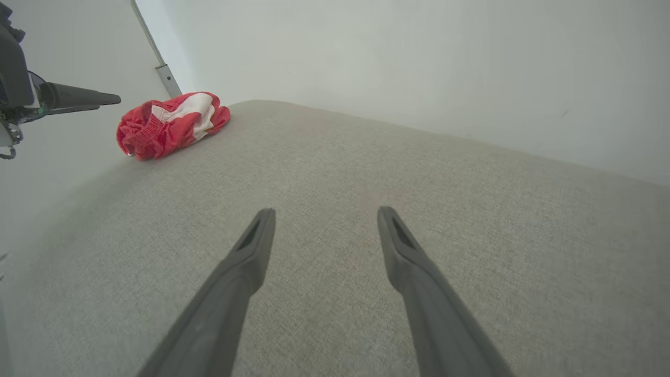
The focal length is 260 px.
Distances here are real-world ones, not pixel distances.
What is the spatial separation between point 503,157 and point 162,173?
16.64 inches

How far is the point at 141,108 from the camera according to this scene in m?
0.41

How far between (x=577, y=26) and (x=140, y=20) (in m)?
1.16

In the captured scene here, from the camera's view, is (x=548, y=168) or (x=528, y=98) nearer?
(x=548, y=168)

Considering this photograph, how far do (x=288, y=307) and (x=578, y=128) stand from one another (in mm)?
463

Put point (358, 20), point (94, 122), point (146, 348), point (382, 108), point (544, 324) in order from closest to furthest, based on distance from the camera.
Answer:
point (544, 324)
point (146, 348)
point (358, 20)
point (382, 108)
point (94, 122)

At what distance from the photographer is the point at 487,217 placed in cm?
20.6

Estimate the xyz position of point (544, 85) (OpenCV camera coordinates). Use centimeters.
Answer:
(30.0, -17.4, 35.6)

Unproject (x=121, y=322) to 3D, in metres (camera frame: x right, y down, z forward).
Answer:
(-0.167, 0.090, 0.194)

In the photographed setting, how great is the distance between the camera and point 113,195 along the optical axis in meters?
0.33

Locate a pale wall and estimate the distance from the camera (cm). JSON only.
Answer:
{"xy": [418, 63], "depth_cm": 44.6}

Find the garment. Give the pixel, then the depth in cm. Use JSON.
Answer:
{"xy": [169, 122], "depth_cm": 38.6}

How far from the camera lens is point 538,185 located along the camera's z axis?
0.756 feet

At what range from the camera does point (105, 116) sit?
2.744 ft

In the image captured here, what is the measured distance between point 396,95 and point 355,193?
34.5 centimetres

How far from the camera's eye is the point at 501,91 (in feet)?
1.29

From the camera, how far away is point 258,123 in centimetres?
42.2

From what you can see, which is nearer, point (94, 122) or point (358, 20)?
point (358, 20)

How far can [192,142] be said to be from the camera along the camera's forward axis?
39.5 cm
